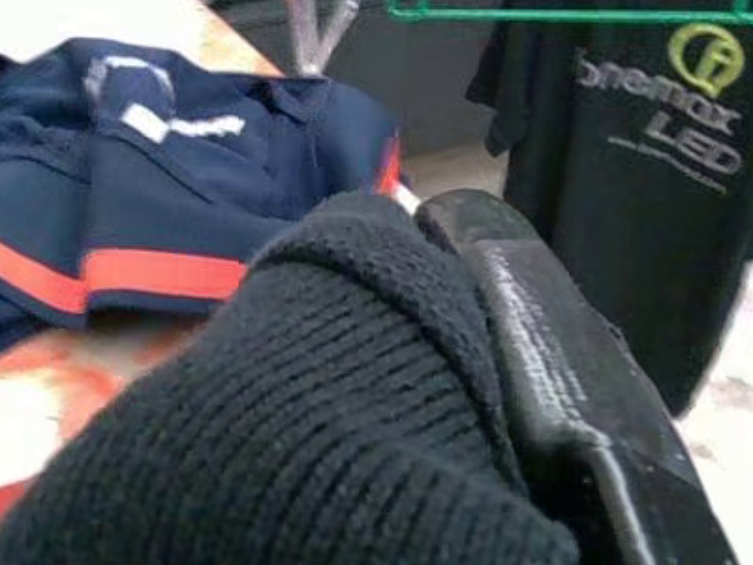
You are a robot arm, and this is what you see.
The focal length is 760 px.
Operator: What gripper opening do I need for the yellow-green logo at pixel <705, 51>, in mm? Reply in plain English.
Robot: The real-world width of the yellow-green logo at pixel <705, 51> is close to 71 mm.
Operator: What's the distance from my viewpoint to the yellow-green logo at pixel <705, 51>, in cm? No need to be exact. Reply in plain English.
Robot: The distance between the lens and the yellow-green logo at pixel <705, 51> is 74 cm.
